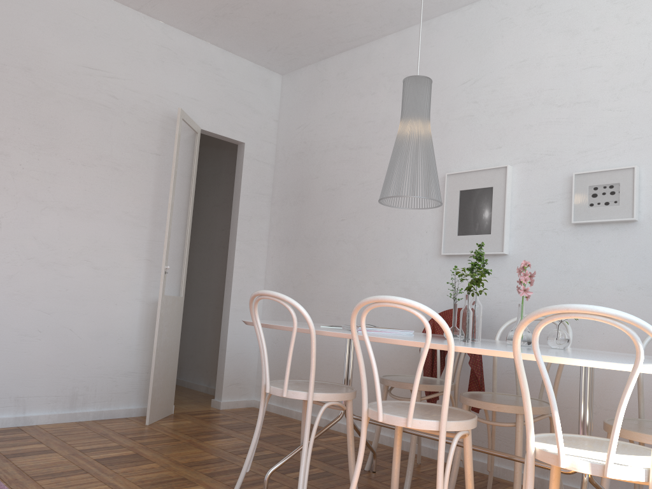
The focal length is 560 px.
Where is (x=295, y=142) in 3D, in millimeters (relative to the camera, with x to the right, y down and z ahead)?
(-263, -948, 4802)

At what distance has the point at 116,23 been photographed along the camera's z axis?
3.99m

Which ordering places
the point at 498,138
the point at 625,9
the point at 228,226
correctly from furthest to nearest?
1. the point at 228,226
2. the point at 498,138
3. the point at 625,9

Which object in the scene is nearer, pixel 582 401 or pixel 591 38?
pixel 582 401

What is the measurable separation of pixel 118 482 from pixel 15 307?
4.98 feet

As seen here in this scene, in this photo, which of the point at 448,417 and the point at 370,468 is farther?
the point at 370,468

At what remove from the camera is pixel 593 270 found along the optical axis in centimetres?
293

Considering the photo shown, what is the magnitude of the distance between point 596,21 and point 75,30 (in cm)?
324

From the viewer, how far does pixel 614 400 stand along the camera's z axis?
110 inches

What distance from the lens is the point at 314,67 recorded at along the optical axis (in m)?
4.74

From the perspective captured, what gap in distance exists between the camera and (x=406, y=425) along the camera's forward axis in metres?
1.89

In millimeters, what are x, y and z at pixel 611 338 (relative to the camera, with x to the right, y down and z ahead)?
(1430, 421, 2828)

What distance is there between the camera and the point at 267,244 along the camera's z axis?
490 centimetres

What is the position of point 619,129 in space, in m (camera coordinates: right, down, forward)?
(1.52, -0.65, 2.92)

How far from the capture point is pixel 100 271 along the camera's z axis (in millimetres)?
3876

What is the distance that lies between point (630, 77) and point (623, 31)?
27cm

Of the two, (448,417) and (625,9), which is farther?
(625,9)

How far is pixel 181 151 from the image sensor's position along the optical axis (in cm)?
409

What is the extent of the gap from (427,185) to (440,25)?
1881mm

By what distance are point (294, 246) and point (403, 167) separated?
207 cm

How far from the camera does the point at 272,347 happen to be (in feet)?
15.4

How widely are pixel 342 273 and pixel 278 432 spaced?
1219mm

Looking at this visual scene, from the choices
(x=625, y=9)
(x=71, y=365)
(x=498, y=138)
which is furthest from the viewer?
(x=71, y=365)
